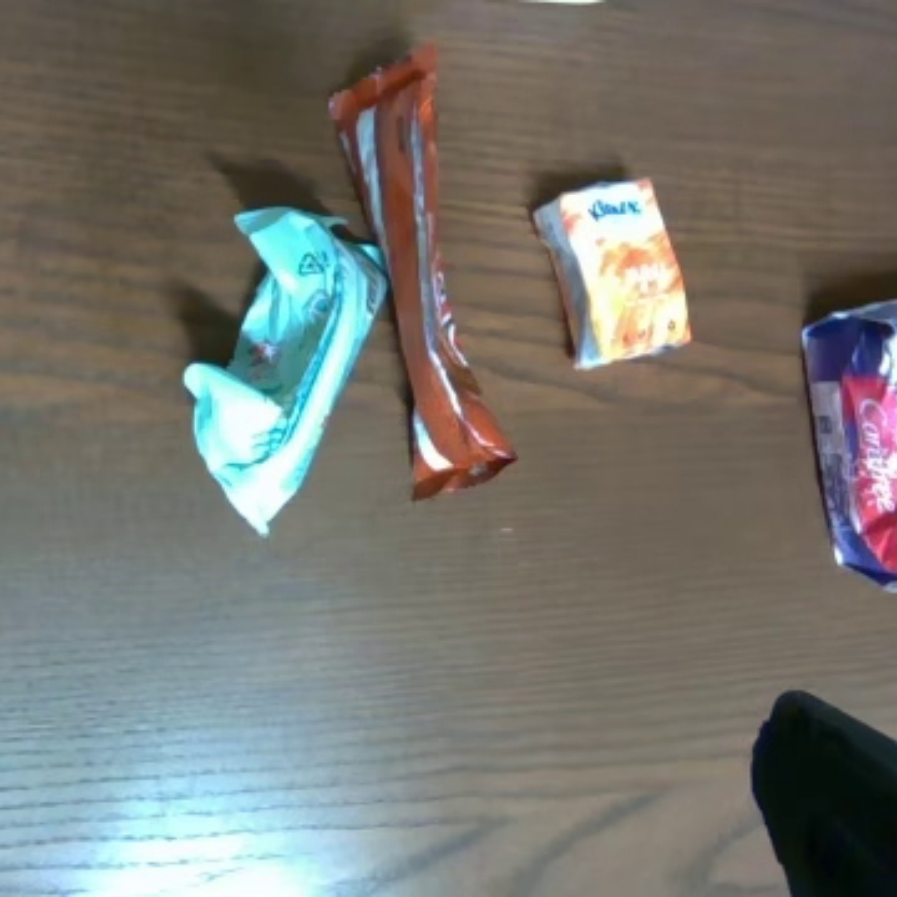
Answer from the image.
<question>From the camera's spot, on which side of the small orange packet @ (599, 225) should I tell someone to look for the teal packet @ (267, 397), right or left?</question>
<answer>Left.</answer>
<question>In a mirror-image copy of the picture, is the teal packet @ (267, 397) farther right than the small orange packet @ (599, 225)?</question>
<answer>Yes.</answer>
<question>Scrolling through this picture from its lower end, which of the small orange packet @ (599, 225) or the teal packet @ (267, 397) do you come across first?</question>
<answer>The teal packet.</answer>
